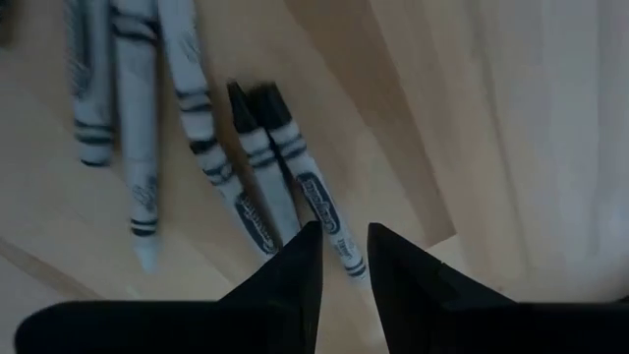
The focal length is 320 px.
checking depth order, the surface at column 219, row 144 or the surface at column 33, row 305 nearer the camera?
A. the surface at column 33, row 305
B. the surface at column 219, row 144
B
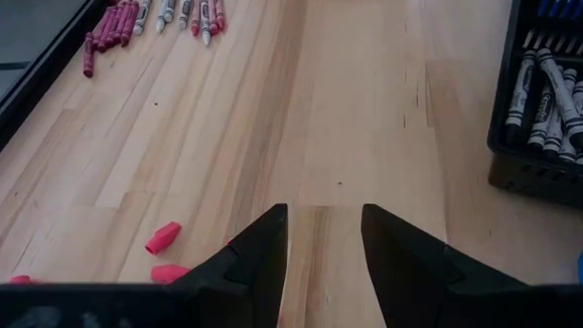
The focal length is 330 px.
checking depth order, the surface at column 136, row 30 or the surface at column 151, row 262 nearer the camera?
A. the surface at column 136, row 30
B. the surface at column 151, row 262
B
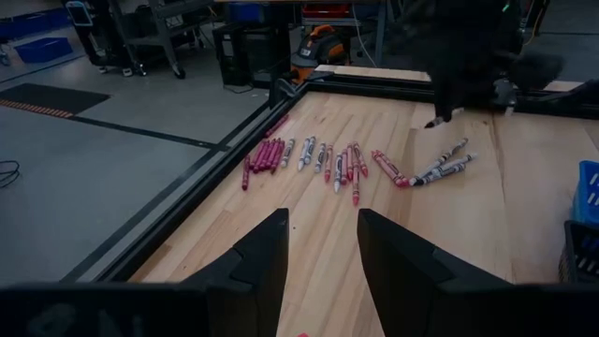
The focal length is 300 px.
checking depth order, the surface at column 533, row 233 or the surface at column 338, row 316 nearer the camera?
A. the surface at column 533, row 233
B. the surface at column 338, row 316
B
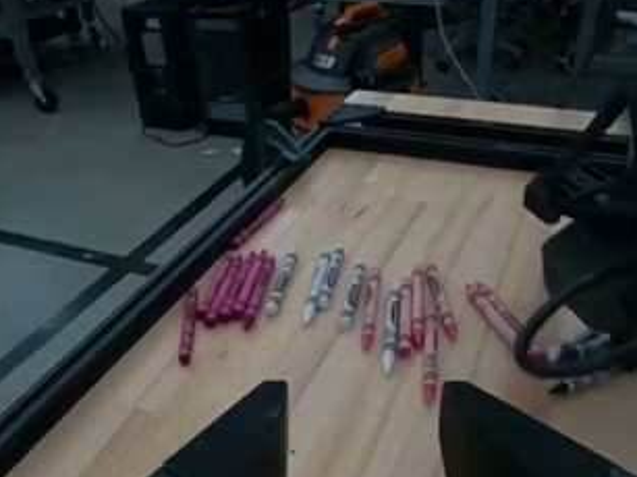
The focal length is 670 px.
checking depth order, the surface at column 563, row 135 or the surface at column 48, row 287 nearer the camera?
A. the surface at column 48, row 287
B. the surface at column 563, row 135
B
